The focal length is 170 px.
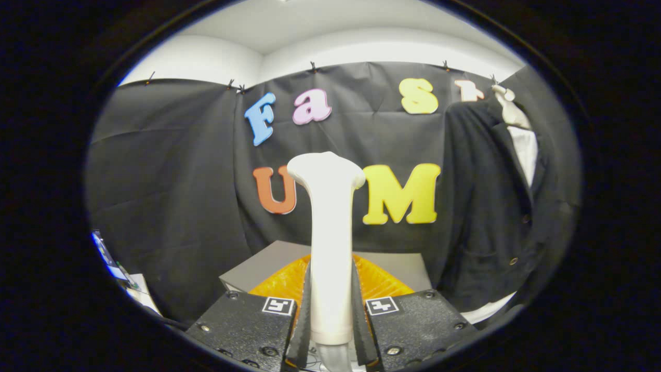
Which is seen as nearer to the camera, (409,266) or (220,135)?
(409,266)

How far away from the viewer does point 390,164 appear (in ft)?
2.301

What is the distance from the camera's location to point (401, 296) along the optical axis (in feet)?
0.199

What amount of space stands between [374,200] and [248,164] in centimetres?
73.9

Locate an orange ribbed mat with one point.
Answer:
[384,282]

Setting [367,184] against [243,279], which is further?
[367,184]

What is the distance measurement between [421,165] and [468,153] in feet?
1.394

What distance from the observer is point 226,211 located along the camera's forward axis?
2.787ft

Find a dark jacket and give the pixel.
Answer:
(486, 207)

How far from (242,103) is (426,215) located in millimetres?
1332

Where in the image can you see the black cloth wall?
[163,182]

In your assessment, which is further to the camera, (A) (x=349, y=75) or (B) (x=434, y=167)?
(A) (x=349, y=75)

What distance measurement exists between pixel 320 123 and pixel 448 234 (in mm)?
751

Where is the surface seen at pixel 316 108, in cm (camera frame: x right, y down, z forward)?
(-7.2, -45.3, 77.0)

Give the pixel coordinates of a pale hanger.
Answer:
[509,105]

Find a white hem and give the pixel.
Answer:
(488, 311)

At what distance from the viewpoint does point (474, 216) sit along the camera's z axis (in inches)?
9.07

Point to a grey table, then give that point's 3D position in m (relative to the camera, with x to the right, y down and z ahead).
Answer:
(257, 267), at (-0.213, 0.268, 0.395)

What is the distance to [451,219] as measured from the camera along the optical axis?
11.10 inches

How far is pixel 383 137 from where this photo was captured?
70.7cm

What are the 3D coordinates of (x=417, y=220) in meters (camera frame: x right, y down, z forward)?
(0.389, 0.174, 0.664)

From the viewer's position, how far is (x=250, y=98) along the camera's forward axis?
2.899 feet

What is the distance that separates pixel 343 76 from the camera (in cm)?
71.9
